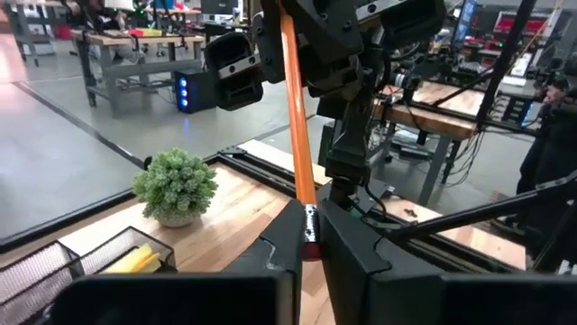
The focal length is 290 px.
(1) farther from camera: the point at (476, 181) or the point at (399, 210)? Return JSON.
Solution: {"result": "point at (476, 181)"}
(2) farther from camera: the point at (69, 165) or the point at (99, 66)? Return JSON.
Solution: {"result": "point at (99, 66)"}
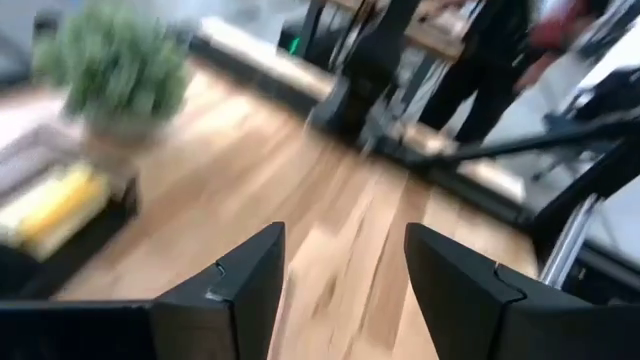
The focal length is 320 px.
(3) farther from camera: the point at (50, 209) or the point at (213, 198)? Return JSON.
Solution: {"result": "point at (213, 198)"}
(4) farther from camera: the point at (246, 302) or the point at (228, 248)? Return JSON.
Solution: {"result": "point at (228, 248)"}
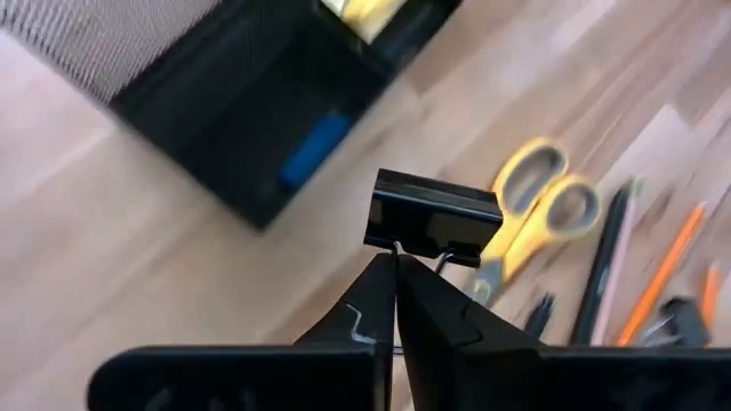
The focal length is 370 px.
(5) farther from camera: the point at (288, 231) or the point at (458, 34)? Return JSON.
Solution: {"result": "point at (458, 34)"}
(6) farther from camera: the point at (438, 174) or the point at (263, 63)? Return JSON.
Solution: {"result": "point at (438, 174)"}
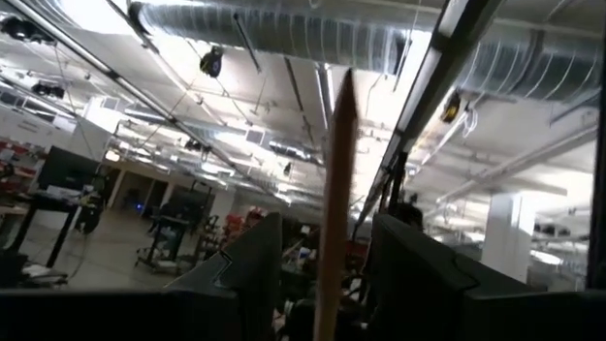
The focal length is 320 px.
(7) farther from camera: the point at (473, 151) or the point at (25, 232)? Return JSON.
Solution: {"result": "point at (473, 151)"}
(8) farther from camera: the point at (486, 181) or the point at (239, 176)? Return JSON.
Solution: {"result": "point at (239, 176)"}
